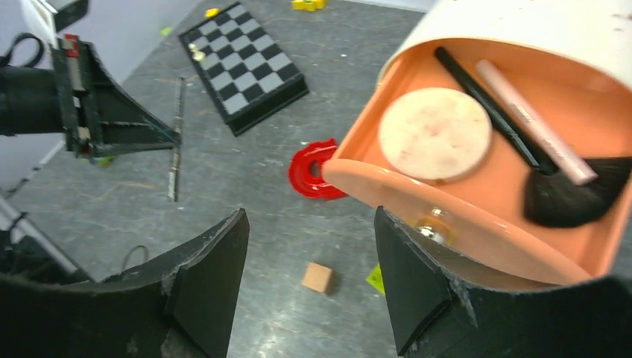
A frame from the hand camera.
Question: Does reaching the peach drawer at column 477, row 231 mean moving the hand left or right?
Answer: right

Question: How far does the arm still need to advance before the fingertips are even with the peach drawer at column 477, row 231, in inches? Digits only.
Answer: 0.6

